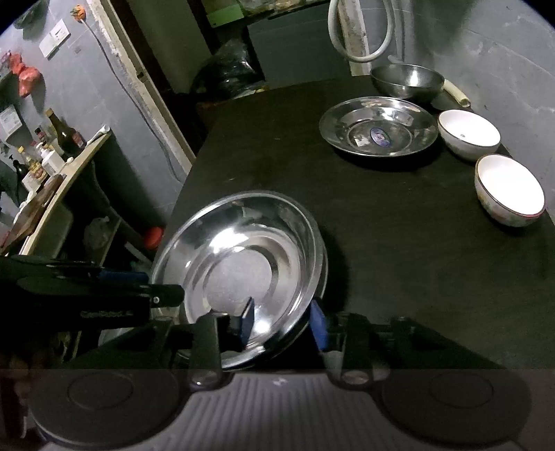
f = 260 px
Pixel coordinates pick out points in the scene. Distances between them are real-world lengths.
Between the spot at pixel (202, 241) and the spot at pixel (194, 311), the distance is seven centimetres.
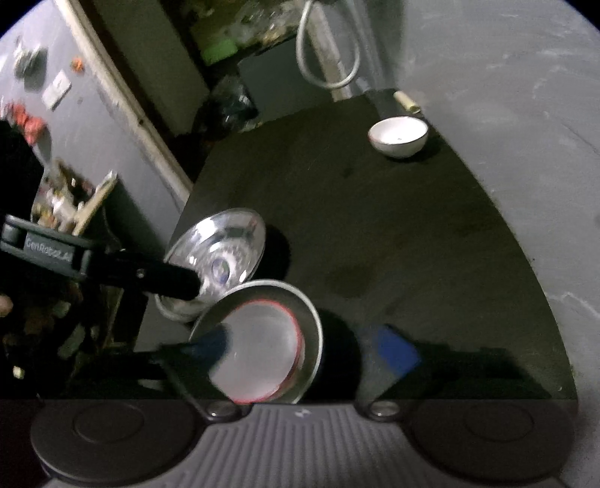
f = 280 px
Between the spot at pixel (212, 56) and the spot at pixel (418, 247), the distance is two hundred seven centimetres.
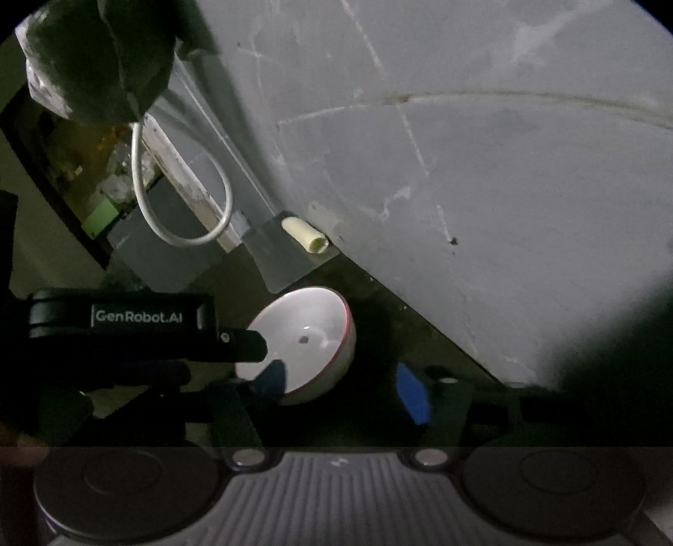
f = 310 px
Between the spot at pixel (347, 57) and the spot at pixel (279, 119), the distance is twelve centimetres.
